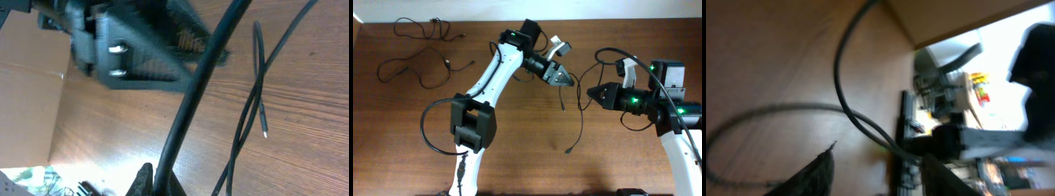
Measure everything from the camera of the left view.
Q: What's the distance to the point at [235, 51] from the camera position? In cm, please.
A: 39 cm
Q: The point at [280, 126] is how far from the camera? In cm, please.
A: 32 cm
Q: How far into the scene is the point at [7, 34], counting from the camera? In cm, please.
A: 75 cm
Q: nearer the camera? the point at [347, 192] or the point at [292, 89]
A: The point at [347, 192]
